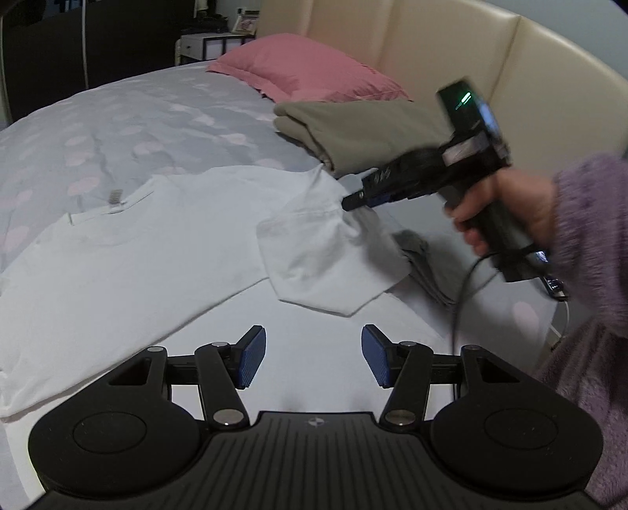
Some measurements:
Operator: Range to the pink pillow seen at (309, 66) in cm?
Robot: 83.1
Operator: Estimate the distance from the camera to the white T-shirt seen at (149, 235). (Unit: cm)
Robot: 36.0
Operator: Depth comparison between the small white bedside table seen at (207, 47) and the folded tan blanket seen at (353, 125): which is farther?
Robot: small white bedside table
Operator: From this vantage point, how far off is the big bed seen at (165, 117) in cm?
Robot: 65.4
Operator: From where the camera is, is the spot at (218, 73) the more distant one compared to the spot at (94, 248)? Write 1 for yes and 0 for no.
Robot: 1
Operator: Give me the range from the camera to the spot at (477, 424). (Unit: cm)
Robot: 5.2
Operator: Work out how far the spot at (67, 196) is from the camera's viewpoint. (Unit: cm)
Robot: 39.1
Operator: how far is the pink pillow seen at (309, 66) from the small white bedside table seen at (207, 47) in real life
(Unit: cm)
Robot: 94.7
